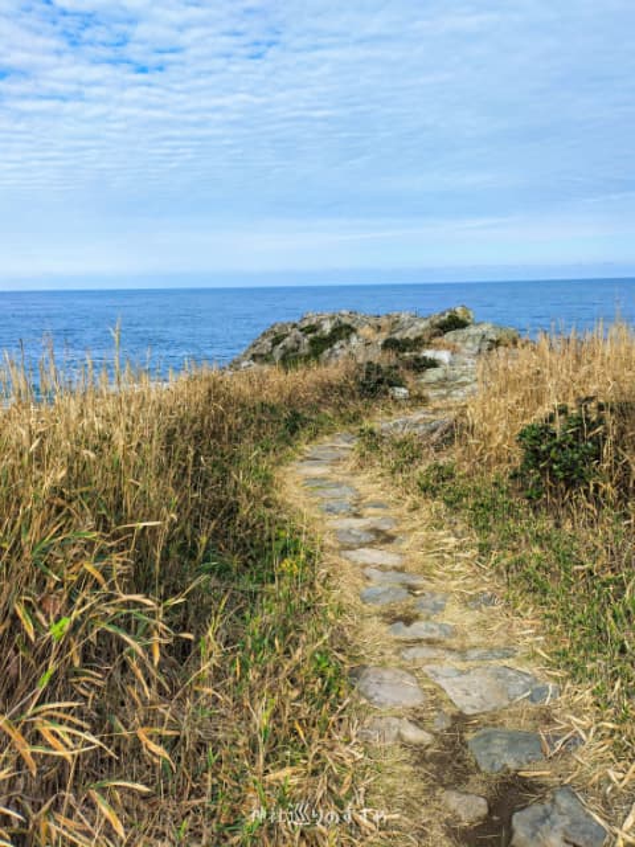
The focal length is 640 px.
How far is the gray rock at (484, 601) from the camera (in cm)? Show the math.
Opposite edges: (466, 603), (498, 599)
True span ≈ 21.6 cm
Apparent span = √((498 - 466)² + (603 - 599)²) = 32 px
Distance from the camera = focal length × true span / apparent span = 640 × 21.6 / 32 = 432.0 cm
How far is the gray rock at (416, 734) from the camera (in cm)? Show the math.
Opposite edges: (400, 722), (432, 742)
True span ≈ 17.7 cm
Apparent span = √((432 - 400)² + (742 - 722)²) = 38 px
Distance from the camera = focal length × true span / apparent span = 640 × 17.7 / 38 = 298.1 cm
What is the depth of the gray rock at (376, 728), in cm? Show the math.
Opposite edges: (358, 730), (399, 730)
True span ≈ 19.3 cm
Apparent span = 399 - 358 = 41 px
Distance from the camera = focal length × true span / apparent span = 640 × 19.3 / 41 = 301.3 cm
